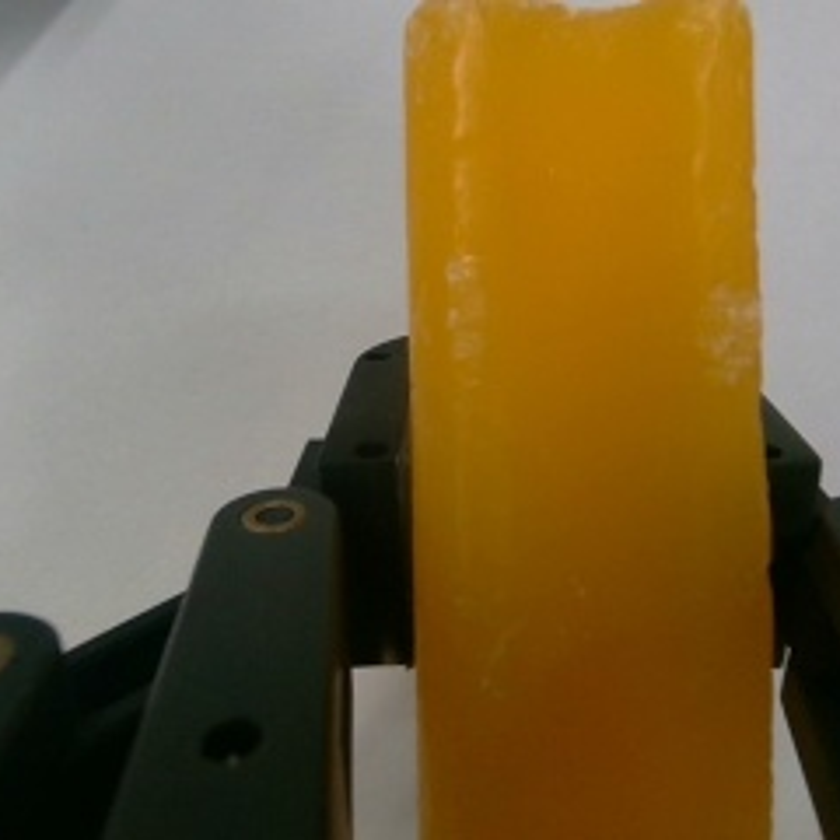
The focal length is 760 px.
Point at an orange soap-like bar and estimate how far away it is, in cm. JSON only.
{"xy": [593, 516], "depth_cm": 7.3}
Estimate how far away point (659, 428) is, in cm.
7.4
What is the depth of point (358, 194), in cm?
17.0
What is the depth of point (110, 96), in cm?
16.8
